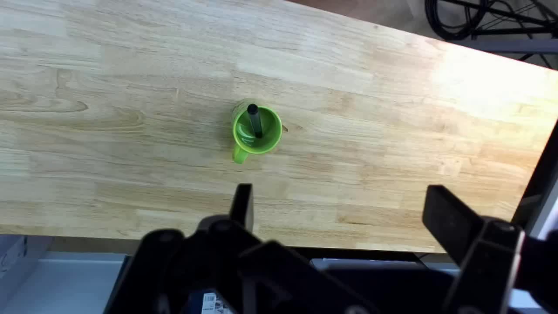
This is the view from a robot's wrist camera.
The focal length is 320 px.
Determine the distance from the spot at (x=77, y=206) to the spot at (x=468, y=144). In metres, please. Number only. 0.875
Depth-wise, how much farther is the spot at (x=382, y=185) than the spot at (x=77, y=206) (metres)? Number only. 0.142
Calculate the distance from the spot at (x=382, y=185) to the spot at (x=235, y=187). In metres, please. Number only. 0.349
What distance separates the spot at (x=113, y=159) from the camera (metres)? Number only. 0.606
